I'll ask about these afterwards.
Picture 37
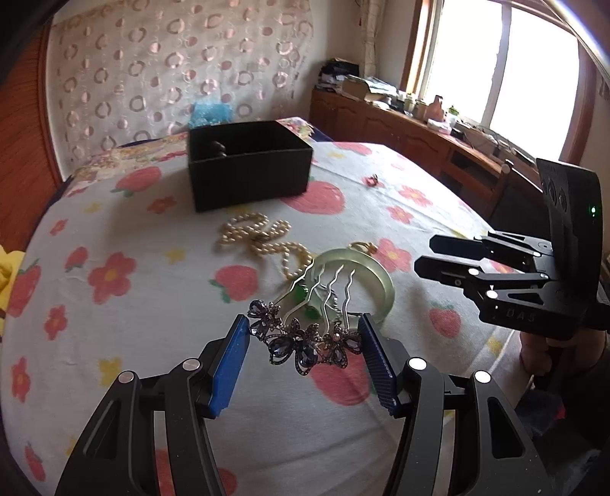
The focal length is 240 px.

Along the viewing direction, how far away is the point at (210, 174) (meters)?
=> 0.194
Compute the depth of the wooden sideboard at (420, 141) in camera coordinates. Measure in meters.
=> 1.174
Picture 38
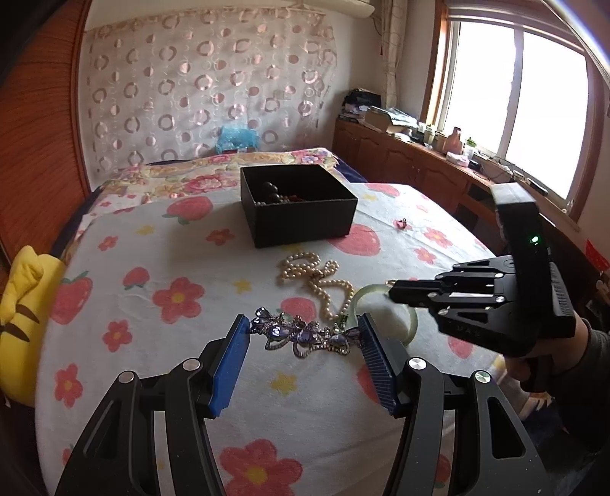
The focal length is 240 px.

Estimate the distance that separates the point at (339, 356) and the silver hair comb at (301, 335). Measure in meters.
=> 0.085
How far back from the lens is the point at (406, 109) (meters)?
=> 1.701
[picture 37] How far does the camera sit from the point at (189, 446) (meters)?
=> 0.039
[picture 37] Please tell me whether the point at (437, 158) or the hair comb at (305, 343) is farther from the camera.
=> point at (437, 158)
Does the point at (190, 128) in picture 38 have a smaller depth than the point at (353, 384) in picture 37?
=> No.
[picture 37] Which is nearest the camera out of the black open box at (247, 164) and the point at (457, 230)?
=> black open box at (247, 164)
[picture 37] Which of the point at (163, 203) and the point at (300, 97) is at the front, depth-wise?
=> point at (163, 203)
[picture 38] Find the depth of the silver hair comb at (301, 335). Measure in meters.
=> 0.112
